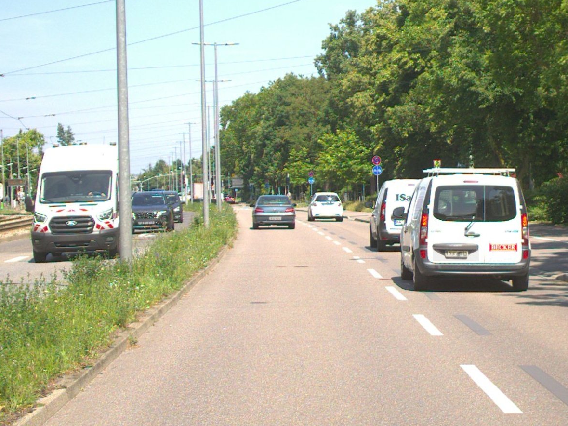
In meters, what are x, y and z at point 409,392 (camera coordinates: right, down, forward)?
(0.96, 1.36, 12.54)

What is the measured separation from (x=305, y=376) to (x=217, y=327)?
490 centimetres

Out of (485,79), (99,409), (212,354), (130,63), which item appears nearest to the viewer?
(99,409)

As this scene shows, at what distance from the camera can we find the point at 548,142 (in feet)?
210

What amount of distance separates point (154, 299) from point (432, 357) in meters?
5.27

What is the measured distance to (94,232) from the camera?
125 ft

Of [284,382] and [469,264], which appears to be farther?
[469,264]

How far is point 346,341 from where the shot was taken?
16607 mm

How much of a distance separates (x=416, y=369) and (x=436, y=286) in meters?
10.1

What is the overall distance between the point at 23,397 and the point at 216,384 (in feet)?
8.41

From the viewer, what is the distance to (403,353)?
50.9 feet

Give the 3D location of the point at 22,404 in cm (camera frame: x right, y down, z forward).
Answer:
(-166, 121, 1056)

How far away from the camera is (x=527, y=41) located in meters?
53.7

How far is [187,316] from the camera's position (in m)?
20.1

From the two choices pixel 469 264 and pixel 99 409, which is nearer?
pixel 99 409

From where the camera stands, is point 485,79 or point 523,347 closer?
point 523,347

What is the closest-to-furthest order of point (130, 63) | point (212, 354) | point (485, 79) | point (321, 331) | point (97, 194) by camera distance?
point (212, 354)
point (321, 331)
point (130, 63)
point (97, 194)
point (485, 79)

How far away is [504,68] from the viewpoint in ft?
181

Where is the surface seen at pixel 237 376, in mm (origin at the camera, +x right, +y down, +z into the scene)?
(-387, 1341, 13644)

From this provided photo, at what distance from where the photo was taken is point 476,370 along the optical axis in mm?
13941

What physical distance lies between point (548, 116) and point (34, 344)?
52.6m

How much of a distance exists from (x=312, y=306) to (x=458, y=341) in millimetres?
5384

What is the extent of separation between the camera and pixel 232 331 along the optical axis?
17956 mm
